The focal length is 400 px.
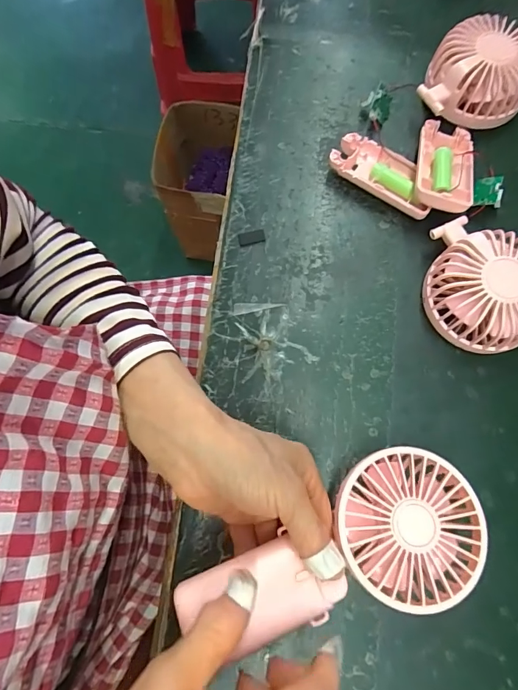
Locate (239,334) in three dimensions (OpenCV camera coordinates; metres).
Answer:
(-0.014, -0.009, 0.323)

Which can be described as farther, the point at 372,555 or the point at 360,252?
the point at 360,252

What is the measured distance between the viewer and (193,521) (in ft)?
0.97

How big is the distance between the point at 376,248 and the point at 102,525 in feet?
0.92

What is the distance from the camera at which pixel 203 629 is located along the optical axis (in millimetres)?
195

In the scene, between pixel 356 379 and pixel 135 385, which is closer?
pixel 135 385

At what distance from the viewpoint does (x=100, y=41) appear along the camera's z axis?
1170mm

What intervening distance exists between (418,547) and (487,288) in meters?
0.17

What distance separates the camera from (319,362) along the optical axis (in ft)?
1.03

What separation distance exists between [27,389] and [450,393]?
279mm

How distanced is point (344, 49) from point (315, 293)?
0.26 meters

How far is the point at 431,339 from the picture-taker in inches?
12.43

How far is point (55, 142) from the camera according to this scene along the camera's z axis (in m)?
1.24

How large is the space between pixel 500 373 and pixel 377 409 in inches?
3.98

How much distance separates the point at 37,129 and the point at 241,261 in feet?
4.19

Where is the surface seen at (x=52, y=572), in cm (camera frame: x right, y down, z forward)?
(-9.5, 10.5, 19.6)

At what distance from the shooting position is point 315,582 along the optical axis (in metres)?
0.23

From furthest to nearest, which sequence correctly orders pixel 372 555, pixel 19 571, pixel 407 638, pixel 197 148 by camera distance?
pixel 197 148
pixel 407 638
pixel 372 555
pixel 19 571

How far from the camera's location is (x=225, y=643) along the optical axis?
19.2 cm

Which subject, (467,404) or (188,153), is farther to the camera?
(188,153)

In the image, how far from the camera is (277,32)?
1.246 feet

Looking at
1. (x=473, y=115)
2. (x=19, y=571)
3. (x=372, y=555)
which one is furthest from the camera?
(x=473, y=115)

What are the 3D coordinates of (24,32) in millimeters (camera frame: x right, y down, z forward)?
(-715, -960, 1238)
